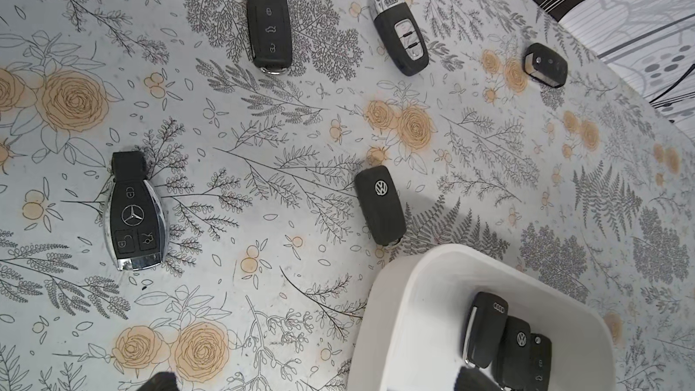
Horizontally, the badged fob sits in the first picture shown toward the right.
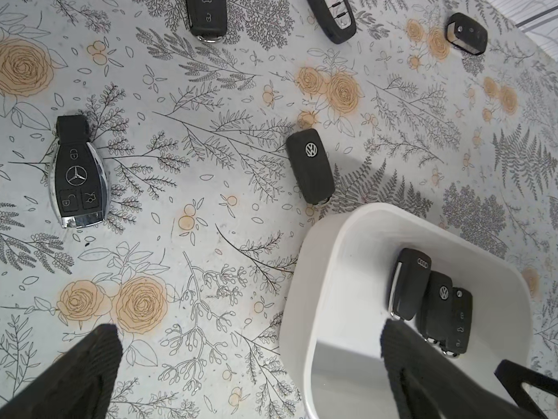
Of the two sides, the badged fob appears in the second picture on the right.
